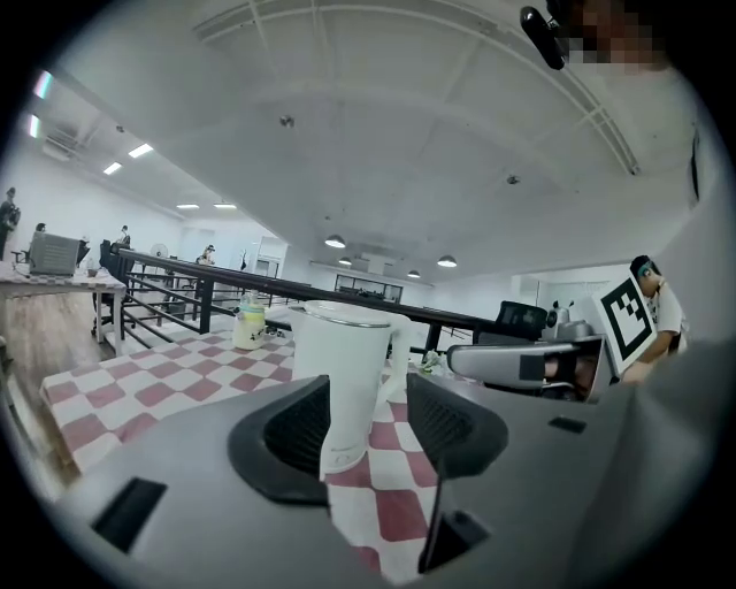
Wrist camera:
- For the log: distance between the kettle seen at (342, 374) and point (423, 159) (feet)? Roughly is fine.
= 11
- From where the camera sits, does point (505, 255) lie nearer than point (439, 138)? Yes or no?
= no
